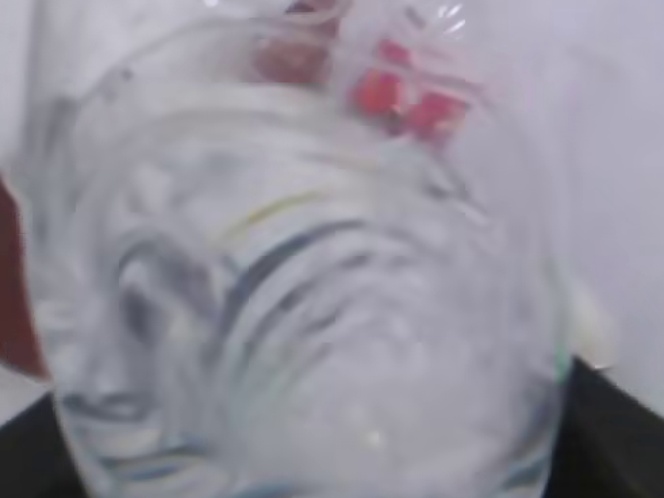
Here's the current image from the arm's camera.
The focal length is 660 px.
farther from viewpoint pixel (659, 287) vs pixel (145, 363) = pixel (659, 287)
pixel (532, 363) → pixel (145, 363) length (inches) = 2
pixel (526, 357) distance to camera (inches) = 4
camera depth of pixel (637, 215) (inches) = 16
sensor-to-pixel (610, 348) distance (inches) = 17
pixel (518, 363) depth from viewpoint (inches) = 4
